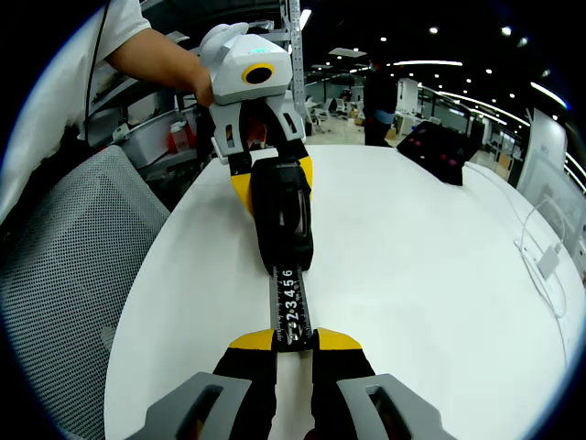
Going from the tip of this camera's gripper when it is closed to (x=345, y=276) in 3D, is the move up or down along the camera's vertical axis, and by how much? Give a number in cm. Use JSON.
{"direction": "up", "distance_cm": 2.5}

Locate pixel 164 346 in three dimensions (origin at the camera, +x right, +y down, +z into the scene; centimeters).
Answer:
(-10.5, 9.0, 10.8)

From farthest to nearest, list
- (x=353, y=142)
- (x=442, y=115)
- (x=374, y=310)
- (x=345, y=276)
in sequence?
(x=442, y=115), (x=353, y=142), (x=345, y=276), (x=374, y=310)

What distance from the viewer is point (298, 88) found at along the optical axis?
2.481 feet

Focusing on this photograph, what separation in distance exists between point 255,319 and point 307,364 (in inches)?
1.98

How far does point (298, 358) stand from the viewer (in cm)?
10.8

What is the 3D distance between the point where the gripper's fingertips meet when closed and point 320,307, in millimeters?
20

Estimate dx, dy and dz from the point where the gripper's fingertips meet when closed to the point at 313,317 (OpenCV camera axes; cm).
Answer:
(0.9, 0.0, 0.6)

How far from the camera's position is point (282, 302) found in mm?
130

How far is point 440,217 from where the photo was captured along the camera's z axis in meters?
0.211

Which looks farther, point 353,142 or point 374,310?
point 353,142

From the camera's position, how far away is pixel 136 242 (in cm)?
21.0

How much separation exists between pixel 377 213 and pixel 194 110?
1.191m

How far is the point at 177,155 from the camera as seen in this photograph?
910mm

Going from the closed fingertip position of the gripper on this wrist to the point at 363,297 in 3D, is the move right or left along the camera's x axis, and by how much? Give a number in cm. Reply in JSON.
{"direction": "right", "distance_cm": 5.0}

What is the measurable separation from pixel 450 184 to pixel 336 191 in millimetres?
257

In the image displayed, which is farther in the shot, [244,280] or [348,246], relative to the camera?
[348,246]

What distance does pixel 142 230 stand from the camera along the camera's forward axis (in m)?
0.226

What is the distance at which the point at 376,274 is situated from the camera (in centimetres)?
15.7

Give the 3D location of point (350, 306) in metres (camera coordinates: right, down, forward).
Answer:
(0.041, 0.056, 0.137)

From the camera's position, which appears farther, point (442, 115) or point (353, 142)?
point (442, 115)

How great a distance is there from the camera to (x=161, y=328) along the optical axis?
0.120 m

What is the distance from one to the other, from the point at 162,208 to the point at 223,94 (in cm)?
22.7

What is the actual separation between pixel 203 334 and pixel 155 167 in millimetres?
1215

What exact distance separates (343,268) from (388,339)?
0.241ft

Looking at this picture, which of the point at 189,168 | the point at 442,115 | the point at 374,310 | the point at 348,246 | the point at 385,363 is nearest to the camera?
the point at 385,363

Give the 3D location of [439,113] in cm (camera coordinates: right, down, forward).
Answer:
(378.4, -316.4, 333.5)
